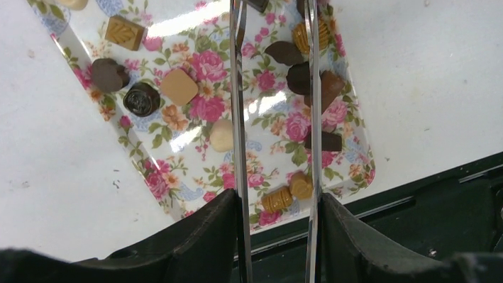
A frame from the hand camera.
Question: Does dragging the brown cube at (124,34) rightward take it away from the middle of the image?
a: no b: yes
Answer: a

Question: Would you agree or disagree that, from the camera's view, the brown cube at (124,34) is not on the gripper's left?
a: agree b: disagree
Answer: b

